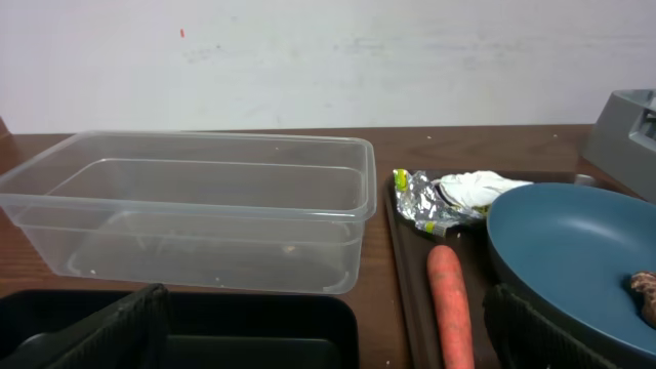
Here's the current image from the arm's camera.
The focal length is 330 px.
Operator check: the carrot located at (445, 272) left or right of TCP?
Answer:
right
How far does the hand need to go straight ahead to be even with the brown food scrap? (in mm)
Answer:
148 mm
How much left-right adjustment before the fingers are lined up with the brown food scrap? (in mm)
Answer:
266 mm to the right
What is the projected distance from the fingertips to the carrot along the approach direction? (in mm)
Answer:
151 mm
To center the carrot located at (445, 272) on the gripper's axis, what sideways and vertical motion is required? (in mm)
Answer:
98 mm to the right, 119 mm down
